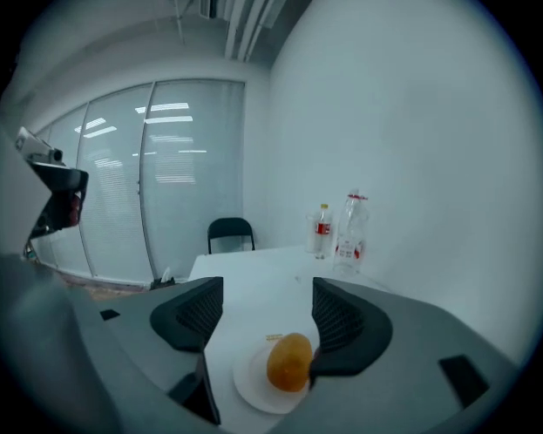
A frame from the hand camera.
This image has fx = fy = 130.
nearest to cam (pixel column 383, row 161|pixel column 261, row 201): pixel column 383, row 161
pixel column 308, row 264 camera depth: 54.8 cm
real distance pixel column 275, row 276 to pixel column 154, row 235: 152.4 cm
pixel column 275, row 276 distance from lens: 46.5 cm
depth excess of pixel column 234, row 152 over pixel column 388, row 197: 100.3 cm
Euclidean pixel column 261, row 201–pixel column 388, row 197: 127.6 cm
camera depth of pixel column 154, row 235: 119.6 cm
